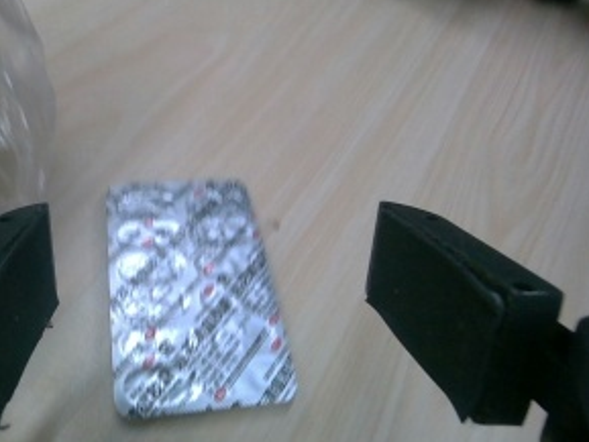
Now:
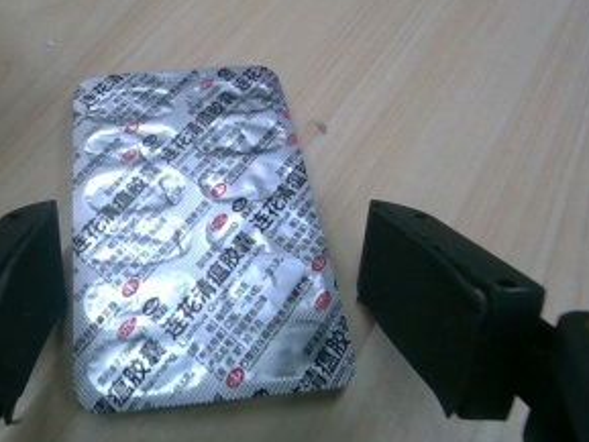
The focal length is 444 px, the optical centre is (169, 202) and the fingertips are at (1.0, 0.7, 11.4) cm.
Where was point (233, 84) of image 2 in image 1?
[217, 192]
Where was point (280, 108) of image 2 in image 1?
[248, 212]
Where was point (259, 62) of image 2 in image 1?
[235, 174]
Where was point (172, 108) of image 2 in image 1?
[175, 210]
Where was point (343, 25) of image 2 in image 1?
[291, 150]
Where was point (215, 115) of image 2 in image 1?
[204, 216]
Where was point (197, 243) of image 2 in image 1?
[194, 305]
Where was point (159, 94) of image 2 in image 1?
[167, 201]
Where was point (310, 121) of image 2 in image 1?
[268, 221]
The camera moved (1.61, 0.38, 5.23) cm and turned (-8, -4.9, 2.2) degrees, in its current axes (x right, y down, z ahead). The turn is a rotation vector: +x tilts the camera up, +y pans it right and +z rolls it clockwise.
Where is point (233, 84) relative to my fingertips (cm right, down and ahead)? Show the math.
In image 1: (217, 192)
Lens distortion: small
Without the rotation = (217, 192) rotated by (8, 4.9, -2.2) degrees = (255, 126)
Shift in y = 126 - 84 = 42 px
Pixels from centre = 126 - 202 = -76 px
Depth = (focal length · move down - pixels from centre · move ahead) / shift = (444 · 0.38 - (-76) · 5.23) / 42 = (168.72 - (-397.48)) / 42 = 566.2 / 42 = 13.5 cm
Right of the camera = (x - centre x) · depth / focal length = (233 - 169) · 13.5 / 444 = 1.9 cm
Down from the camera = (y - centre y) · depth / focal length = (84 - 202) · 13.5 / 444 = -3.6 cm
From the fingertips = (right, down, depth) - fingertips = (1.9, -3.6, 13.5) - (1.0, 0.7, 11.4) = (0.9, -4.3, 2.1) cm
Between the fingers? no
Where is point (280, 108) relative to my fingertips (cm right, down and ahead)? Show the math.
In image 1: (248, 212)
Lens distortion: small
Without the rotation = (248, 212) rotated by (8, 4.9, -2.2) degrees = (288, 145)
Shift in y = 145 - 108 = 37 px
Pixels from centre = 145 - 202 = -57 px
Depth = (focal length · move down - pixels from centre · move ahead) / shift = (444 · 0.38 - (-57) · 5.23) / 37 = (168.72 - (-298.11)) / 37 = 466.83 / 37 = 12.6 cm
Right of the camera = (x - centre x) · depth / focal length = (280 - 169) · 12.6 / 444 = 3.1 cm
Down from the camera = (y - centre y) · depth / focal length = (108 - 202) · 12.6 / 444 = -2.7 cm
From the fingertips = (right, down, depth) - fingertips = (3.1, -2.7, 12.6) - (1.0, 0.7, 11.4) = (2.1, -3.4, 1.2) cm
Between the fingers? no
